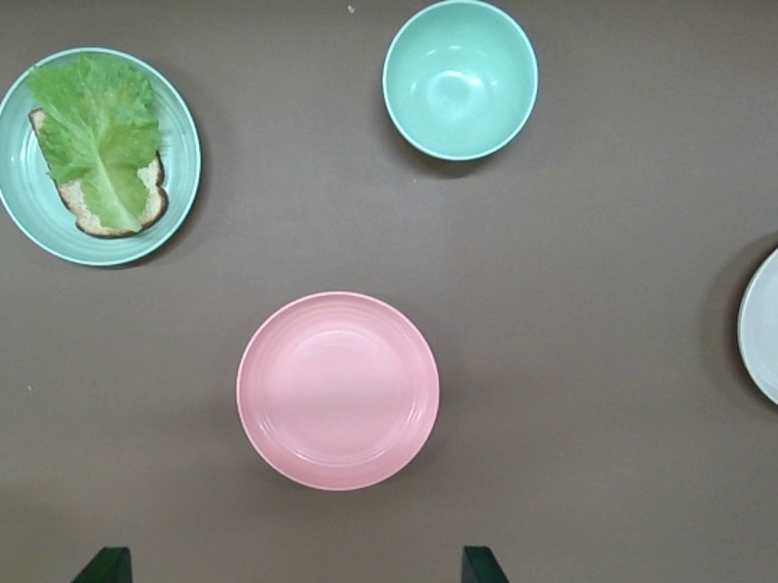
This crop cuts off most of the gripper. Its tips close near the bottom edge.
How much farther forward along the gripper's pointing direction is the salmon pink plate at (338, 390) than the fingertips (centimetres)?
roughly 40.7 centimetres
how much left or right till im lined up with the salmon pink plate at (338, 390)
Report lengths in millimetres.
right by 14 millimetres
